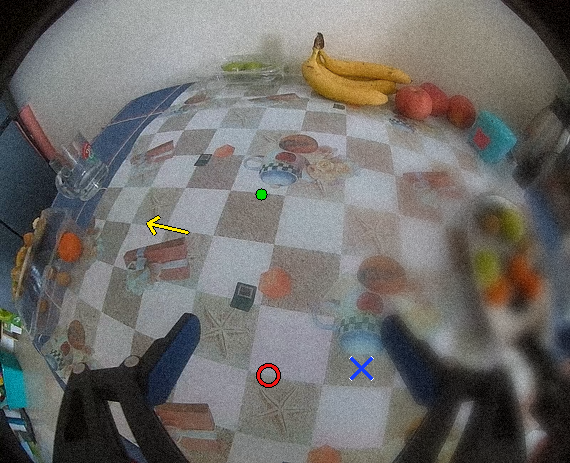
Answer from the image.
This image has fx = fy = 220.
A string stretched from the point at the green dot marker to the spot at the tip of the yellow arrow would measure 14.8 cm.
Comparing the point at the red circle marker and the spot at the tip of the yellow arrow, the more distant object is the spot at the tip of the yellow arrow.
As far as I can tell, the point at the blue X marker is 16.4 cm from the camera.
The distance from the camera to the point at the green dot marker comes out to 24.1 cm.
